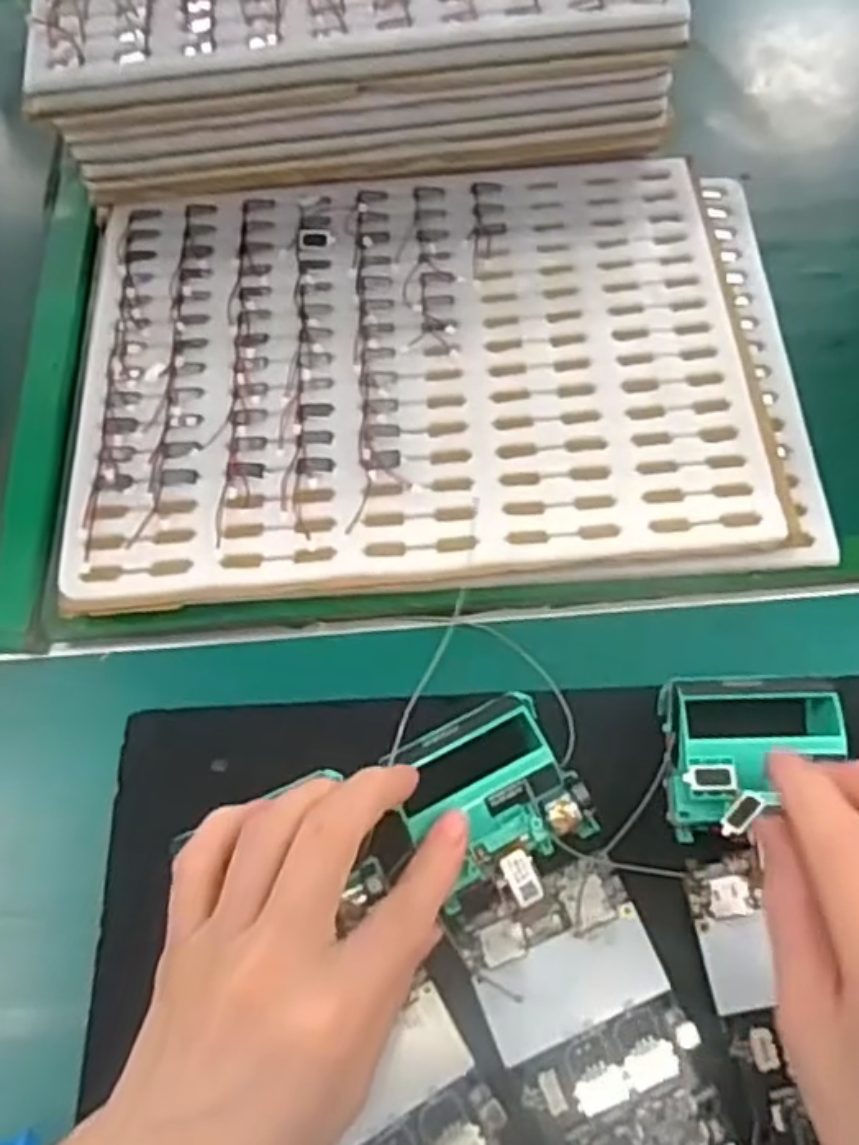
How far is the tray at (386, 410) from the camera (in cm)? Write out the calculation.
Opposite edges: (76, 420), (757, 364)
True size ≈ 33.7 cm
Size in pixels = √((757 - 76)² + (420 - 364)²) = 683 px
Focal length ≈ 930 px
Distance = focal length × true size / size in pixels = 930 × 33.7 / 683 = 45.9 cm
